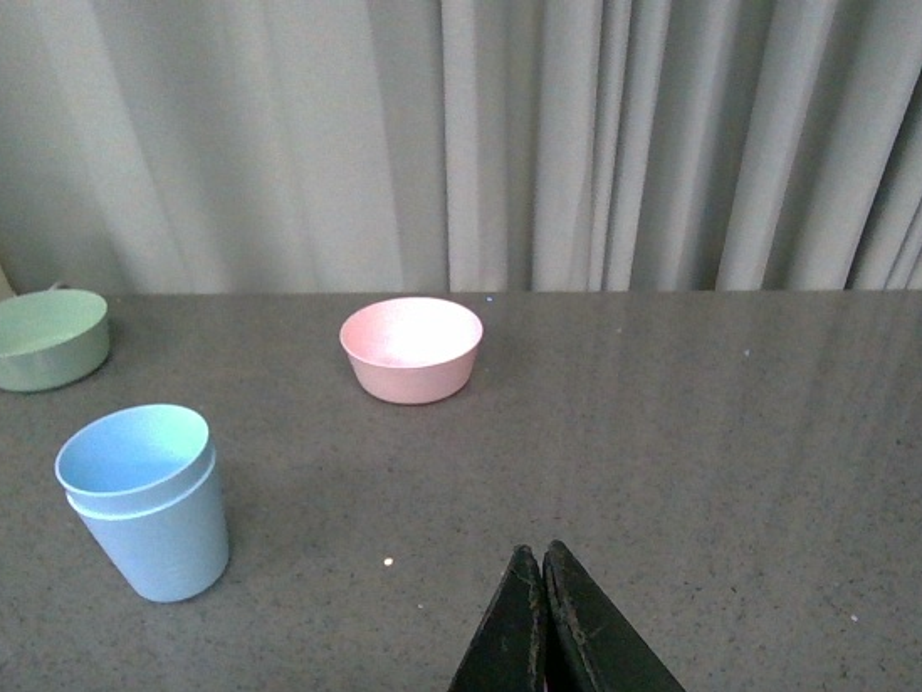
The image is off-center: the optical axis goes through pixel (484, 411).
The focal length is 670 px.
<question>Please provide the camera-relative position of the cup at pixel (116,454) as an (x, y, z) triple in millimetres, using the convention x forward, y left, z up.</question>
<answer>383, 212, -25</answer>
